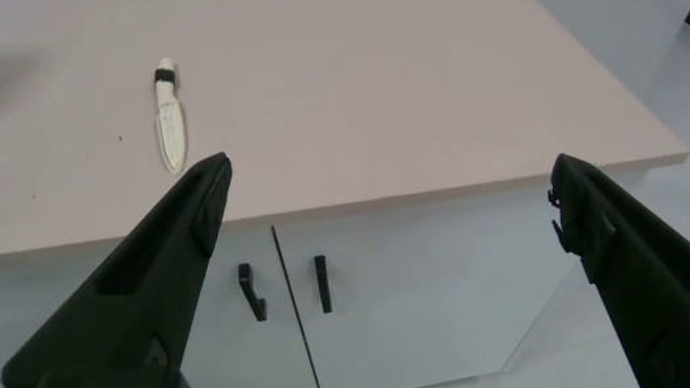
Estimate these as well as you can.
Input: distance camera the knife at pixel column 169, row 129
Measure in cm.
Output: 42.0
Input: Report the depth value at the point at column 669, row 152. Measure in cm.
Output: 41.3
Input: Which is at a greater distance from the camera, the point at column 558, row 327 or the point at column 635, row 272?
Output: point at column 558, row 327
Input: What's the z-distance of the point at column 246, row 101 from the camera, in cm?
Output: 44.8
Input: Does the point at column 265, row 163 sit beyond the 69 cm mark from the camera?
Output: no
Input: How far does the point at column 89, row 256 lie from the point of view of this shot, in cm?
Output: 38.6
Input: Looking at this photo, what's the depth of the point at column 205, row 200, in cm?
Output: 10.2
